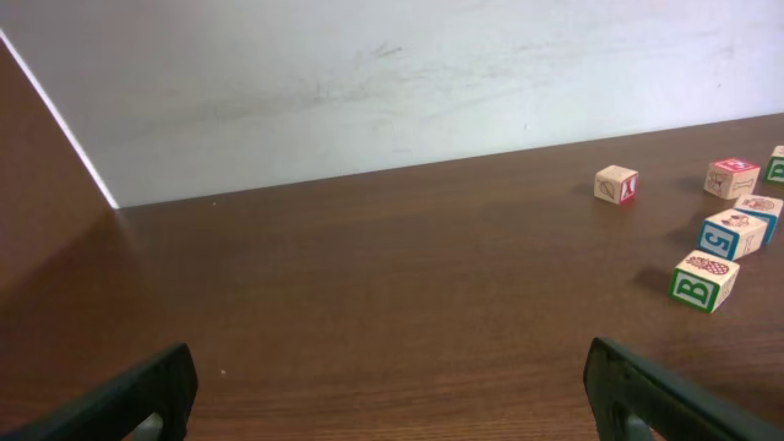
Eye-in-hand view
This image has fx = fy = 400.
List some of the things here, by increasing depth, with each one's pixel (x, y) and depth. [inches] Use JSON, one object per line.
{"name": "wooden alphabet block", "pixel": [702, 281], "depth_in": 11.3}
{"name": "wooden alphabet block", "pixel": [730, 234], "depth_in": 12.8}
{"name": "wooden alphabet block", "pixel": [729, 178], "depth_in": 15.8}
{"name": "wooden alphabet block", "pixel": [614, 184], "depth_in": 16.9}

